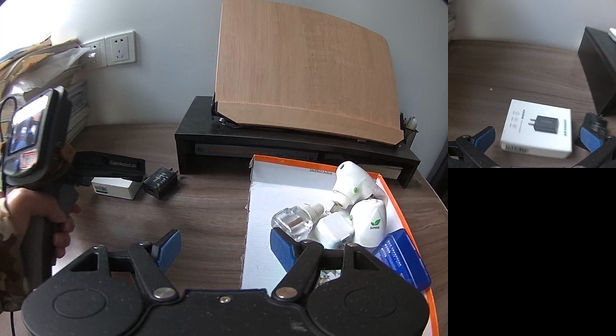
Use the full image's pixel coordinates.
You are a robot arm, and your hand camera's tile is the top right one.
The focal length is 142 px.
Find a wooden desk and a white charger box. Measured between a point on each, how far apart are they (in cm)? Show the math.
Wooden desk: at (500, 71), depth ≈ 25.0 cm
White charger box: at (537, 129), depth ≈ 15.2 cm
Offset in the image plane ≈ 10.4 cm
Depth offset = 25.0 − 15.2 = 9.8 cm
Distance = √(offset in the image plane² + depth offset²) = √(10.4² + 9.8²) = 14.3 cm
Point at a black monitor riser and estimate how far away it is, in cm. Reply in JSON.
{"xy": [605, 68], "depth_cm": 19.5}
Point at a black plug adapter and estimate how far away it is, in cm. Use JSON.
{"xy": [595, 122], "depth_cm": 17.4}
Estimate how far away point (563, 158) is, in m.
0.157
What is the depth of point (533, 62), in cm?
28.5
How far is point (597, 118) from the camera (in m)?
0.179
